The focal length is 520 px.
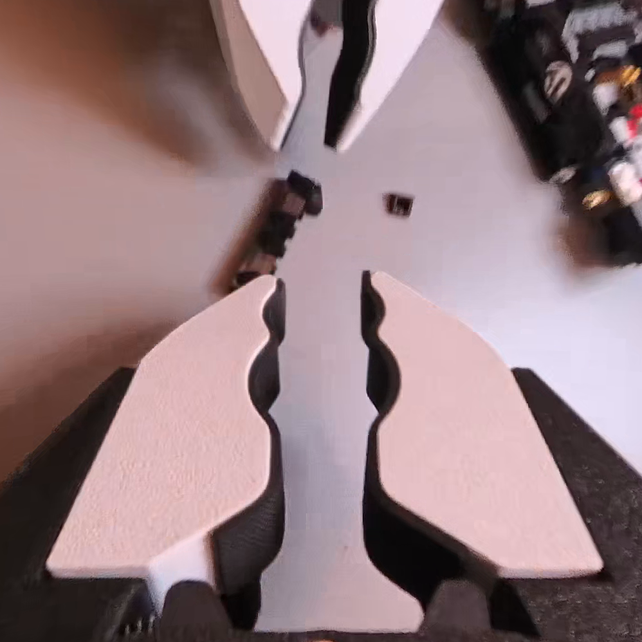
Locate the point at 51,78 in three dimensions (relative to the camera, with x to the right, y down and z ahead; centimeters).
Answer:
(-9.0, -8.2, 17.4)

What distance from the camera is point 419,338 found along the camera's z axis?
0.102 meters

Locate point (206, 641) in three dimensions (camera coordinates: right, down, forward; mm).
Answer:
(-11, 32, 53)

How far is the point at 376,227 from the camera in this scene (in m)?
0.195

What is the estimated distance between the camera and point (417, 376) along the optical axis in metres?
0.093

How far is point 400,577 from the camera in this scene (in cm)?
7.5

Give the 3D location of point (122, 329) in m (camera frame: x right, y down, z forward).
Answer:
(-0.062, 0.003, 0.164)

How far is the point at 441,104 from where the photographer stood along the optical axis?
21.5 centimetres

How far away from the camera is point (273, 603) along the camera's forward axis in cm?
15.8

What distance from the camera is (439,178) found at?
0.207 m

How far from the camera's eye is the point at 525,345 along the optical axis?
0.657 ft

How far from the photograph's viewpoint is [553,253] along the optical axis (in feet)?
0.700
